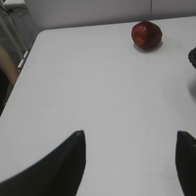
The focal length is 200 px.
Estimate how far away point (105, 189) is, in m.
0.338
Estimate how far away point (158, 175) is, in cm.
34.7
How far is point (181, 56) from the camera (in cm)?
55.0
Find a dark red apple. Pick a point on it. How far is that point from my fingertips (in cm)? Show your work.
Where the fingertips would meet: at (130, 146), depth ≈ 12.0 cm
Dark red apple: at (146, 35), depth ≈ 55.2 cm
Forward = object depth - fingertip depth = 55.2 - 12.0 = 43.2 cm
Right of the fingertips ≈ 5.2 cm
Down from the fingertips ≈ -18.9 cm
Straight-line distance = √(forward² + right² + down²) = √(43.2² + 5.2² + (-18.9)²) = 47.4 cm
